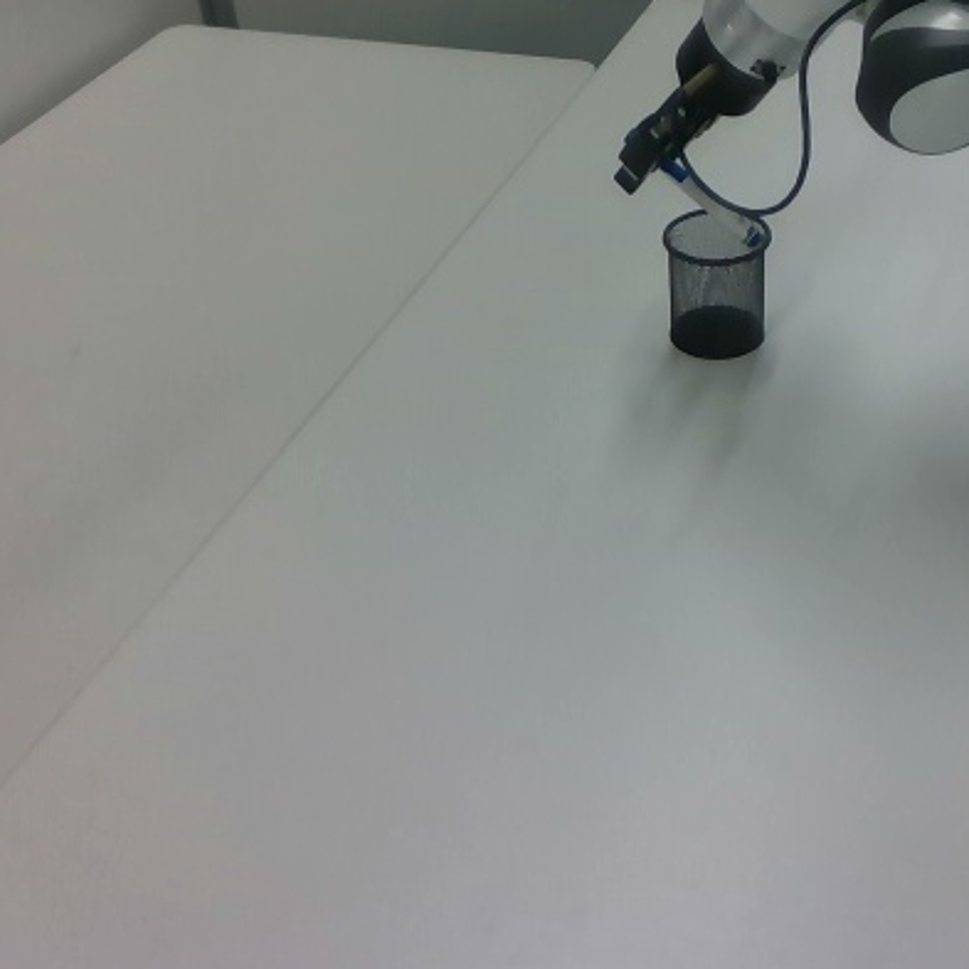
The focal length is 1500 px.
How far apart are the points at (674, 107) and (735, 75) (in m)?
0.07
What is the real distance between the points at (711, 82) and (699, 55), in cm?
2.2
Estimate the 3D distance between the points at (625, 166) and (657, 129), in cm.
8.0
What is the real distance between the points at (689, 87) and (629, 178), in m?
0.11
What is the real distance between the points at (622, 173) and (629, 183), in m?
0.01
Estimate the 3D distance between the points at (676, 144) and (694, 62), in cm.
8.0
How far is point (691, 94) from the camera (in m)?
1.12
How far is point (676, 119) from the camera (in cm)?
113.8
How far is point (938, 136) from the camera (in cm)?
98.8
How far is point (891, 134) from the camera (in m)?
1.00
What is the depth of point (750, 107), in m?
1.13
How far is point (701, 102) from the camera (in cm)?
112.3
